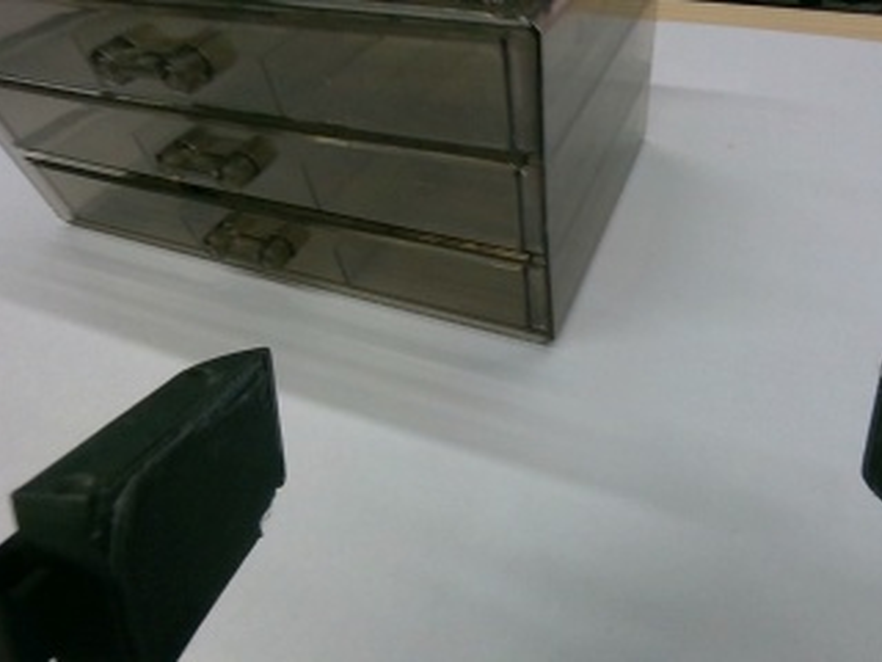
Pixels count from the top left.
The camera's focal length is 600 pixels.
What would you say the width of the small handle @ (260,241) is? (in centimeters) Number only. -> 1.7
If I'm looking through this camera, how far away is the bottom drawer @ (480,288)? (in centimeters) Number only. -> 19.5
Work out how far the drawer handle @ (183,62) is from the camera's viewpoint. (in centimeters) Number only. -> 16.3
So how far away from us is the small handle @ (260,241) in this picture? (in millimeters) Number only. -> 215
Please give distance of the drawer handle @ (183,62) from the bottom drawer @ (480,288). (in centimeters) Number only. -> 10.5
